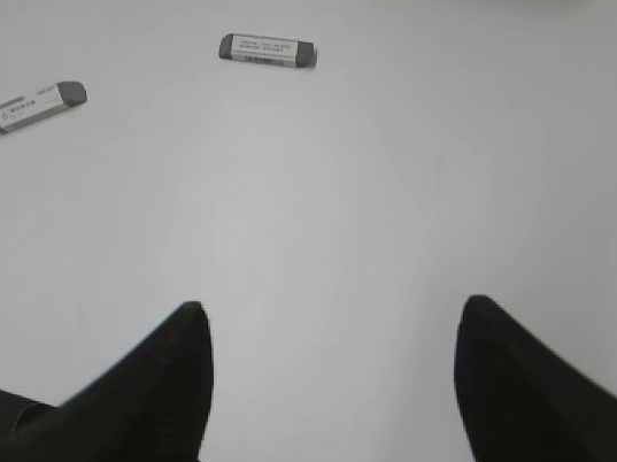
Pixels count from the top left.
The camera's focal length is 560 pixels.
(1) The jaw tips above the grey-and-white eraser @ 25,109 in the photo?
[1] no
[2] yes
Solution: [1] no
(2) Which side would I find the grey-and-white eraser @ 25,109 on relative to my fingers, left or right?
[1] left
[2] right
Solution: [1] left
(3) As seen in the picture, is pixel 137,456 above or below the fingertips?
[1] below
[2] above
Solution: [1] below
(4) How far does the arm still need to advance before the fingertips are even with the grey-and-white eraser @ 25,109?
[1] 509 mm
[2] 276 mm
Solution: [2] 276 mm
